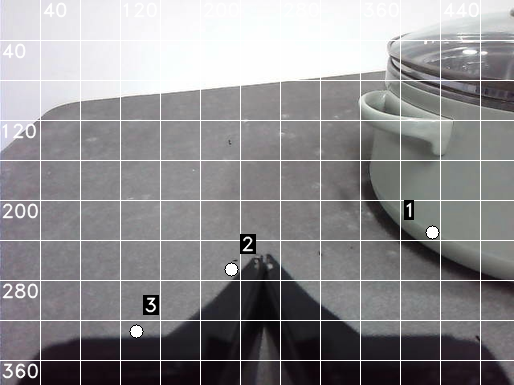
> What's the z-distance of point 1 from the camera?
Its depth is about 26.7 cm.
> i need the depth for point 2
30.1 cm from the camera.
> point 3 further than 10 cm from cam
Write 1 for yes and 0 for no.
1
